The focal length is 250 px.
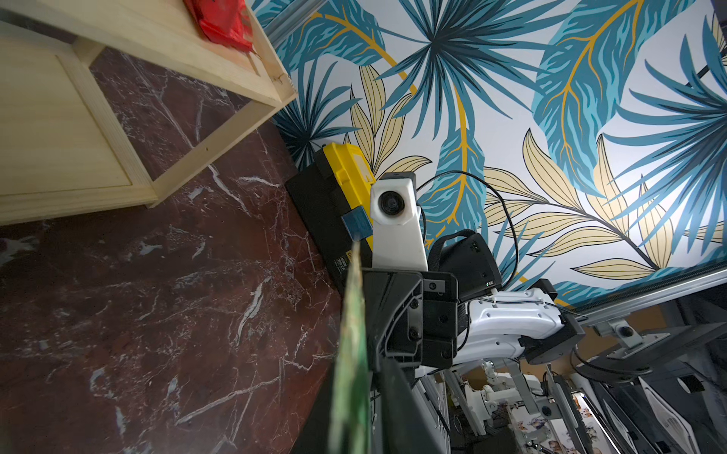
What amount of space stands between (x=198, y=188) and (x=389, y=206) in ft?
1.086

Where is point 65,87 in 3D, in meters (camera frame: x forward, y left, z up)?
(0.264, 0.310, 0.136)

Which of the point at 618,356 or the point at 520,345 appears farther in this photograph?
the point at 618,356

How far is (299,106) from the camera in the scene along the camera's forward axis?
29.29 inches

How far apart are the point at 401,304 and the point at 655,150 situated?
2.620ft

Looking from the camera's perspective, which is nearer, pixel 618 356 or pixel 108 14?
pixel 108 14

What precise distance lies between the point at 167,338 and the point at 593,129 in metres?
0.892

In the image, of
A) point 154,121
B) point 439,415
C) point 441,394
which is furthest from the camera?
point 441,394

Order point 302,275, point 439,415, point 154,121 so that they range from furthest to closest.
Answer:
point 302,275, point 154,121, point 439,415

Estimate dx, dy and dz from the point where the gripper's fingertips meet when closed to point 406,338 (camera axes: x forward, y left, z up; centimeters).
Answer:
(9.4, -3.2, -2.8)

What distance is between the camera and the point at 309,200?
60.6 centimetres

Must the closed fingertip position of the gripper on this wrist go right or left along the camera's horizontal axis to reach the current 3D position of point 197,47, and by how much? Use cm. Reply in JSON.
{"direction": "left", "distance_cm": 10.5}

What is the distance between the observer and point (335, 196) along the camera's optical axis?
1.893ft

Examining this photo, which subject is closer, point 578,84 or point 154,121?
point 154,121

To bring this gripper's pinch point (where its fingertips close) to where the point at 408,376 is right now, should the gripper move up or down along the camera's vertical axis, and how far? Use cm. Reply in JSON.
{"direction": "down", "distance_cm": 6.2}

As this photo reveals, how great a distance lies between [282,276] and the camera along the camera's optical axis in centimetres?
47.8

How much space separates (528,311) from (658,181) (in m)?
0.545

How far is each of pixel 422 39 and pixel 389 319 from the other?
710 mm

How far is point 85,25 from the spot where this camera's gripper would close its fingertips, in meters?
0.171

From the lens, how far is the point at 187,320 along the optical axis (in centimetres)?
29.7

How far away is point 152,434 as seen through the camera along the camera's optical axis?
231 mm

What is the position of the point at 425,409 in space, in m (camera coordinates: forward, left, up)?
(0.078, -0.019, -0.053)

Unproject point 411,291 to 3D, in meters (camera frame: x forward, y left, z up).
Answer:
(0.181, -0.034, -0.044)

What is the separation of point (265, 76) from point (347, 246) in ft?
1.348

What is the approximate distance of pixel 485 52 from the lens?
2.039ft

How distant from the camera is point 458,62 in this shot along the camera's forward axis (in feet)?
2.094

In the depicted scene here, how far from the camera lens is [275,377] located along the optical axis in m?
0.373
